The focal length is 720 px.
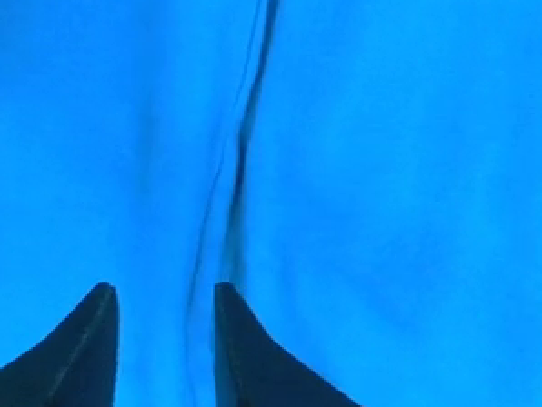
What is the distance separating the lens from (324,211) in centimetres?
20.1

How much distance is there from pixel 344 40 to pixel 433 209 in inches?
2.12

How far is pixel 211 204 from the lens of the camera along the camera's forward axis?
0.650 feet

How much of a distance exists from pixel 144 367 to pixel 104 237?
0.153 ft

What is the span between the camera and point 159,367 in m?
0.22

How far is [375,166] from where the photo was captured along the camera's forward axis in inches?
7.77

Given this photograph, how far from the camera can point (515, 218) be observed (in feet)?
0.68

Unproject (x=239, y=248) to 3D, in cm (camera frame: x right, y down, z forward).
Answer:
(-0.9, 1.3, 20.3)

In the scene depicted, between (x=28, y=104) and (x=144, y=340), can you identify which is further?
(x=144, y=340)

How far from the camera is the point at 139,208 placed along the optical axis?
0.650 ft

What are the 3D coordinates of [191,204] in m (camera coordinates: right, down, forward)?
(-0.022, 0.000, 0.198)

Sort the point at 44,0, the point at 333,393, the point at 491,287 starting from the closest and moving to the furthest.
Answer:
the point at 333,393 < the point at 44,0 < the point at 491,287

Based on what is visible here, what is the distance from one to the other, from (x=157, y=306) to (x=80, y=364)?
113 millimetres

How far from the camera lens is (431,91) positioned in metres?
0.19

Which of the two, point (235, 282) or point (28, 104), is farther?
point (235, 282)

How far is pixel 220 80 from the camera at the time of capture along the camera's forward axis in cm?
18.6

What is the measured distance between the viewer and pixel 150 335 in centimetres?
21.6

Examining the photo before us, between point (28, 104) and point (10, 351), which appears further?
point (10, 351)

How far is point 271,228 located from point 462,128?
57mm

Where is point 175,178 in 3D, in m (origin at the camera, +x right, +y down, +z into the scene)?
(-0.026, -0.007, 0.195)

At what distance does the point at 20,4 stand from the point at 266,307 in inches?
4.19

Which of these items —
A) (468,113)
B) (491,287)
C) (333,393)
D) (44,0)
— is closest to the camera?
(333,393)

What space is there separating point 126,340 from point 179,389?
2.4cm
